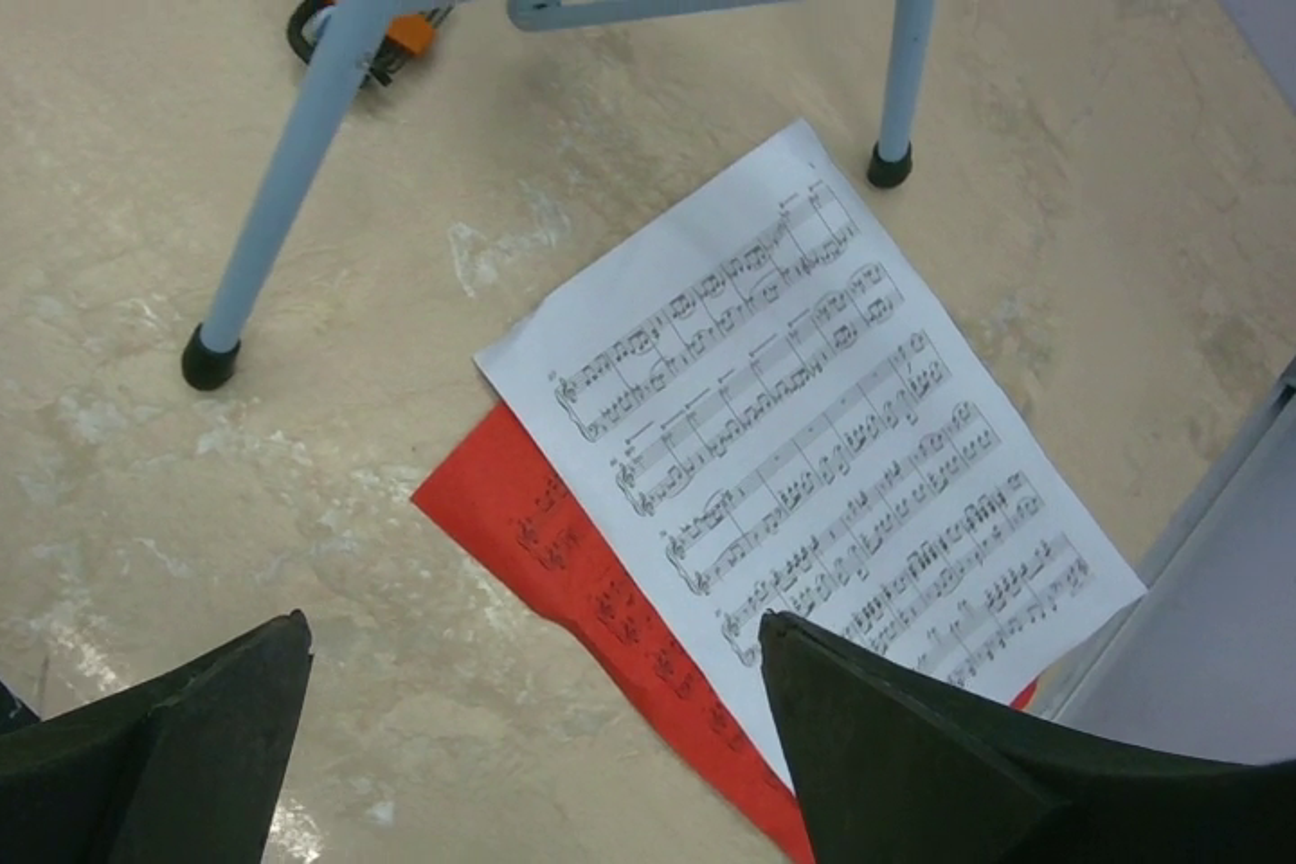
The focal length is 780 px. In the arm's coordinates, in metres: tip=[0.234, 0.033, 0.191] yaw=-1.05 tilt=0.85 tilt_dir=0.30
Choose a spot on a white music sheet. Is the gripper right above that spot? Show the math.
White music sheet: pixel (753, 395)
Spot straight below the gripper: (428, 568)
Error right in the image: about 0.150 m
Error up in the image: about 0.077 m
Image right, in the arm's axes = (cos(yaw), sin(yaw)) = (cos(-1.05), sin(-1.05)) = (0.498, -0.867)
Image up, in the arm's axes = (-sin(yaw), cos(yaw)) = (0.867, 0.498)
Move = error right * image right + error up * image up = 0.150 * (0.498, -0.867) + 0.077 * (0.867, 0.498) = (0.141, -0.092) m
New position = tip + move = (0.234, 0.033) + (0.141, -0.092) = (0.375, -0.059) m
Length of the move = sqrt(0.141^2 + (-0.092)^2) = 0.168 m
Lined up (within 0.02 m)? 0.168 >= 0.02, so no
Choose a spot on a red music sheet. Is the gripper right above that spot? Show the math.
Red music sheet: pixel (492, 495)
Spot straight below the gripper: (428, 568)
Error right in the image: about 0.026 m
Error up in the image: about 0.030 m
Image right, in the arm's axes = (cos(yaw), sin(yaw)) = (cos(-1.05), sin(-1.05)) = (0.498, -0.867)
Image up, in the arm's axes = (-sin(yaw), cos(yaw)) = (0.867, 0.498)
Move = error right * image right + error up * image up = 0.026 * (0.498, -0.867) + 0.030 * (0.867, 0.498) = (0.039, -0.008) m
New position = tip + move = (0.234, 0.033) + (0.039, -0.008) = (0.273, 0.025) m
Length of the move = sqrt(0.039^2 + (-0.008)^2) = 0.040 m
Lined up (within 0.02 m)? 0.040 >= 0.02, so no
